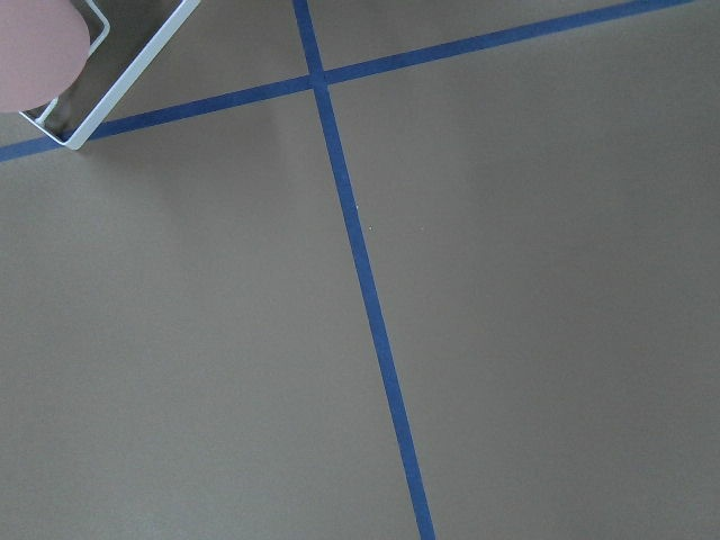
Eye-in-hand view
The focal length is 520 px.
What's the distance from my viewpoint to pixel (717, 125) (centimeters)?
The camera is 36.5 centimetres from pixel (717, 125).

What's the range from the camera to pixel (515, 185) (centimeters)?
Maybe 36.2 centimetres.

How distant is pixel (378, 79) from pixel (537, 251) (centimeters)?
About 16.1 centimetres, straight-line.

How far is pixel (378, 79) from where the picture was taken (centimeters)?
Estimated at 36.1 centimetres.

